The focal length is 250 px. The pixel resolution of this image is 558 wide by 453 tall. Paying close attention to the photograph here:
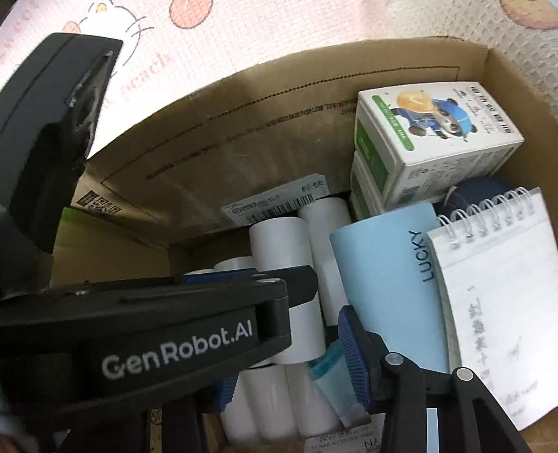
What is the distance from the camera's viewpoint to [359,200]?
16.3 cm

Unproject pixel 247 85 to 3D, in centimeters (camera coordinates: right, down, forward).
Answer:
(-1.5, -6.2, 9.6)

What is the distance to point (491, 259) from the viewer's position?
0.076m

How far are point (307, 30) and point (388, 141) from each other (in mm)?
297

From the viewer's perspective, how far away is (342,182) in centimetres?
17.8

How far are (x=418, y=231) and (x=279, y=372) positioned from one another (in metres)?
0.161

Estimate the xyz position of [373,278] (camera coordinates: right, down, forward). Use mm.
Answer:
(44, 24, 107)

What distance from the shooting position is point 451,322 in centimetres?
8.1

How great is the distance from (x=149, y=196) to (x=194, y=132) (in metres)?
0.058

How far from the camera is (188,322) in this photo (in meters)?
0.043

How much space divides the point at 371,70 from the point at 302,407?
23.7cm

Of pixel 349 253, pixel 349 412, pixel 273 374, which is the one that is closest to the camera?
pixel 349 253

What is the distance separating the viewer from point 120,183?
124 millimetres

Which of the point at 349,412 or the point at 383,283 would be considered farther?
the point at 349,412

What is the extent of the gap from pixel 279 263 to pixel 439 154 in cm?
11.8

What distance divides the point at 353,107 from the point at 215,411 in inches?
5.66

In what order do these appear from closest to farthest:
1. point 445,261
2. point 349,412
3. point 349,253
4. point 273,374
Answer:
1. point 445,261
2. point 349,253
3. point 349,412
4. point 273,374

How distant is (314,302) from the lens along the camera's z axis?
15.9 centimetres

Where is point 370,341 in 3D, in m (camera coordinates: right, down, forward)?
(0.035, 0.045, 0.084)

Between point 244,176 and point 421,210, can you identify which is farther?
point 244,176

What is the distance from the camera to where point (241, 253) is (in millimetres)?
224

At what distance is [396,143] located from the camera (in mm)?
88

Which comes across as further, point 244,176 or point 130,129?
point 244,176
